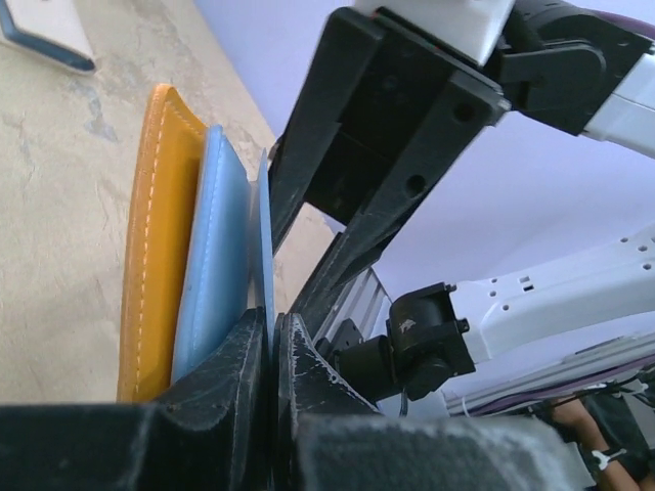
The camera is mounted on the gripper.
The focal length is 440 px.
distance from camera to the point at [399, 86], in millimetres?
around 179mm
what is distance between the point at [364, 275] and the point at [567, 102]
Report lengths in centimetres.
around 50.0cm
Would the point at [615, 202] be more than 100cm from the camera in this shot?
no
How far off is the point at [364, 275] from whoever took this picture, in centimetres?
around 72.8cm
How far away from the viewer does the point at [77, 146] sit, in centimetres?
around 31.7cm
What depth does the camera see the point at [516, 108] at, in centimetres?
around 25.3cm
